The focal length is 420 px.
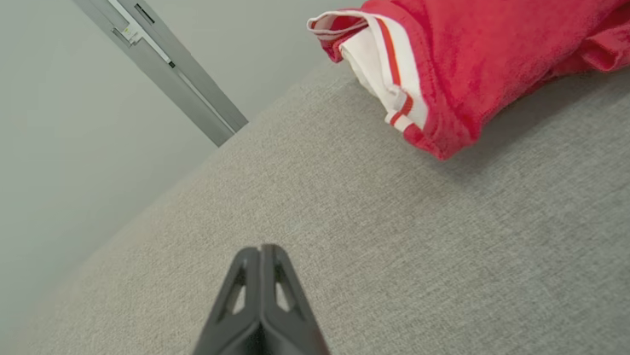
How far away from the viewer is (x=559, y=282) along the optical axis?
0.555 feet

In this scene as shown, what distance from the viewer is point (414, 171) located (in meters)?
0.245

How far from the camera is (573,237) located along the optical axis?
0.586 ft

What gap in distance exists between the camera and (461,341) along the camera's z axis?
0.560 feet

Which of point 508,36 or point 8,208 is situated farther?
point 8,208

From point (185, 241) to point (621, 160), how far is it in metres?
0.276

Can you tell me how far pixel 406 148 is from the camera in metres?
0.262

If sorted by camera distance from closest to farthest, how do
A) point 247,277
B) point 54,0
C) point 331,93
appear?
1. point 247,277
2. point 331,93
3. point 54,0

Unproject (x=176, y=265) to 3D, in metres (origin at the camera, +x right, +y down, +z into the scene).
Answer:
(-0.107, 0.069, 0.311)

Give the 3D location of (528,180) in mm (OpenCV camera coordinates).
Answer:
(94, 2, 206)

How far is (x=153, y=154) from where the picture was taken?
73.8 cm

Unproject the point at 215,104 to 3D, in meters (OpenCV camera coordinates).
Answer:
(-0.176, -0.128, 0.739)

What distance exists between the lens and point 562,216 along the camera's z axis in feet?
0.613

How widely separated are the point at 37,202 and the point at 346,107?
2.204 ft

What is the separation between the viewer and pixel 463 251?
0.647 ft

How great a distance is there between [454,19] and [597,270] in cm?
12.8

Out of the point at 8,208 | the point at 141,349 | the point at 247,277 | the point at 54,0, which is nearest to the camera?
the point at 247,277

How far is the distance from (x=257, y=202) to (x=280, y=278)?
0.721 ft

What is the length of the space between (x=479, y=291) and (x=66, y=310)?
1.275 feet

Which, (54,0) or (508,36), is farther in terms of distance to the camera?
(54,0)

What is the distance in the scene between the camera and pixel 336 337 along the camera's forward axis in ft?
0.648

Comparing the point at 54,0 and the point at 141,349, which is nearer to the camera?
the point at 141,349

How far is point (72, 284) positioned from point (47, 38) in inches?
15.89
